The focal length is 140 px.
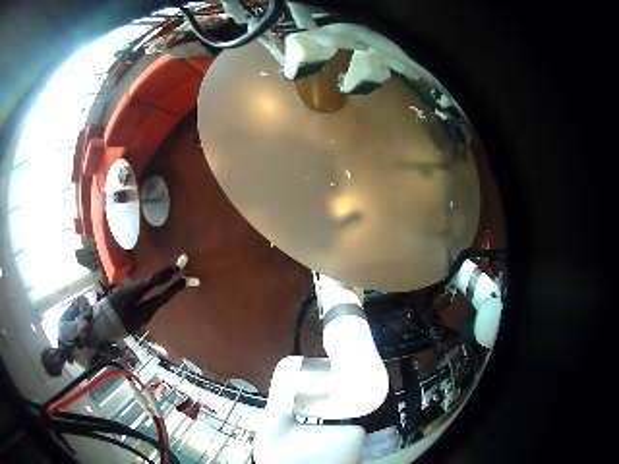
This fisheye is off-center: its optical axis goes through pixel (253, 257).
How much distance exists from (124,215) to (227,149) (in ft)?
4.650

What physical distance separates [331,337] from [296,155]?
1.098 ft

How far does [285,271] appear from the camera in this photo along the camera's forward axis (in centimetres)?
115.1

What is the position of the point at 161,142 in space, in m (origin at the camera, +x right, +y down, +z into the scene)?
(-0.976, -1.253, 1.127)

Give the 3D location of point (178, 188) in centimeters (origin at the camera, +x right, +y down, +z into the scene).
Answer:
(-71.7, -68.1, 125.3)

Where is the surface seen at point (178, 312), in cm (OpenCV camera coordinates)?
(-115.3, 87.4, 206.6)

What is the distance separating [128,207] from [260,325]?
1748 mm

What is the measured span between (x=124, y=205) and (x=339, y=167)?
5.285 ft

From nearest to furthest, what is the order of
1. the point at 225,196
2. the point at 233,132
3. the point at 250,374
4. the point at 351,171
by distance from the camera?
the point at 351,171, the point at 233,132, the point at 225,196, the point at 250,374

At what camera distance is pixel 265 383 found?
1986mm

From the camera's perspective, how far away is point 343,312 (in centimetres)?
22.5

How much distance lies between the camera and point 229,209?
3.746ft

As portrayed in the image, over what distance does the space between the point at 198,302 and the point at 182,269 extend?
487mm

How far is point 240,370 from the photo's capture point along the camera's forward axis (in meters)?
2.060

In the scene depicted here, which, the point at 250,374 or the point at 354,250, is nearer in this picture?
the point at 354,250

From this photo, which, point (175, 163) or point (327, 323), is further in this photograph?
point (175, 163)

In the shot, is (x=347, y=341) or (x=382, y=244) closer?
(x=347, y=341)

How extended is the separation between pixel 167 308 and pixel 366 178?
279.9cm

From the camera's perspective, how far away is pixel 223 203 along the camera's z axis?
3.742ft

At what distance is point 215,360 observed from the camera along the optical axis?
225.4 centimetres

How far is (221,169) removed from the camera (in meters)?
0.296

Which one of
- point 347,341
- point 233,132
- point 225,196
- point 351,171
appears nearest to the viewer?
point 347,341

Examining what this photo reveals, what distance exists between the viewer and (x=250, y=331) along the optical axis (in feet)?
5.129
